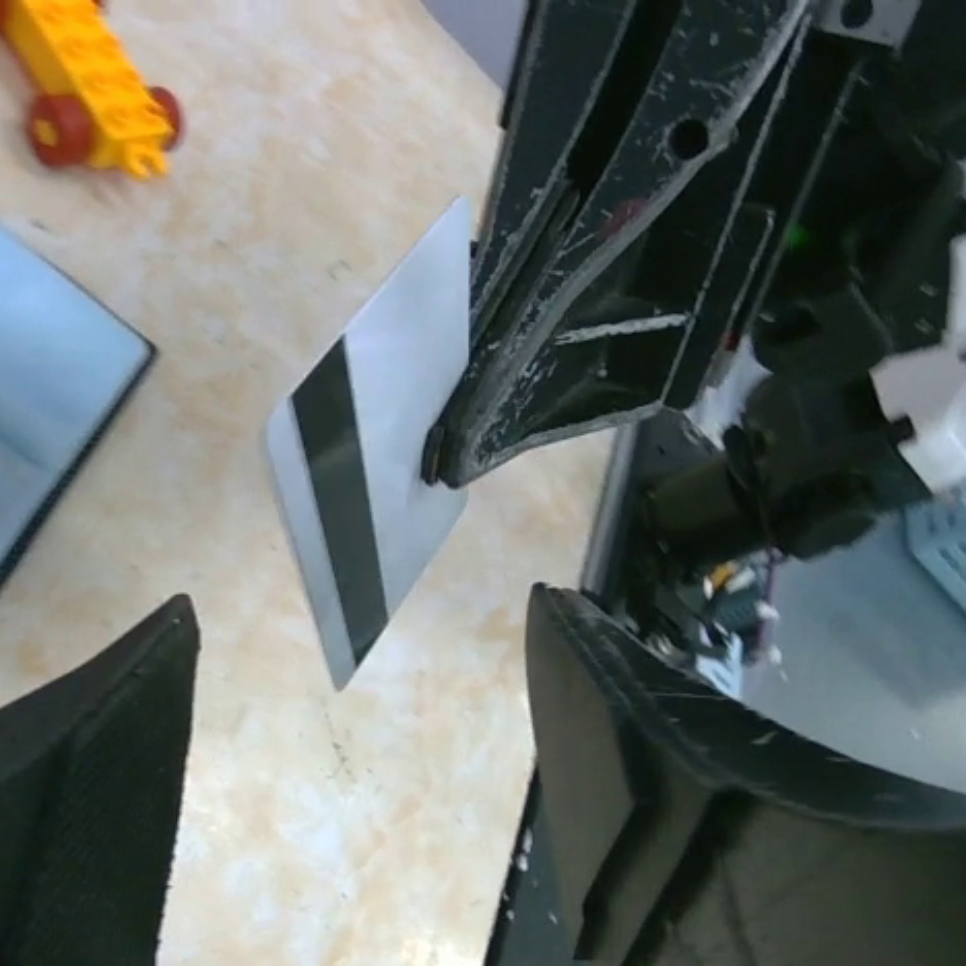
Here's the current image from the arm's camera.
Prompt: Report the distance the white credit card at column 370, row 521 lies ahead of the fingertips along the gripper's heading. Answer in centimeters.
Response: About 1.5 centimeters, forward only.

